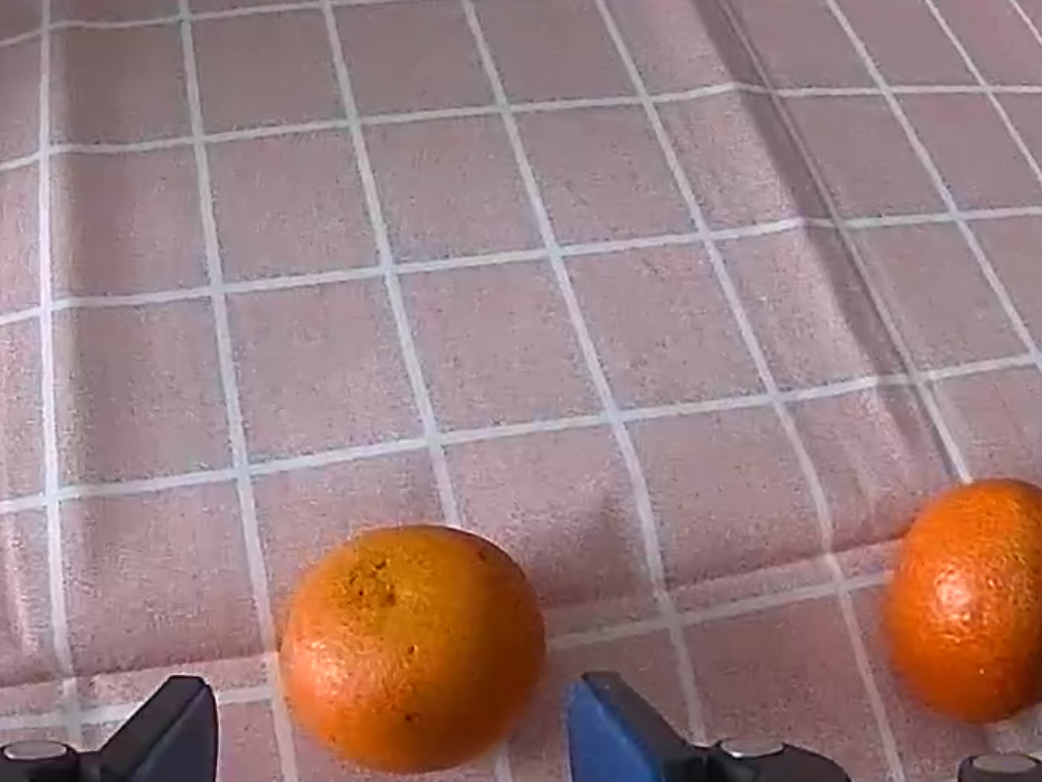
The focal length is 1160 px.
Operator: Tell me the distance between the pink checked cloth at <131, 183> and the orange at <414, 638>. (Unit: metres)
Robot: 0.141
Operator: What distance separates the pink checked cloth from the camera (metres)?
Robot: 0.268
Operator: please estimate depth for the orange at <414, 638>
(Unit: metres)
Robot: 0.183
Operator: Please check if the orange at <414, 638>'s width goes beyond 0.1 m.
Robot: nope
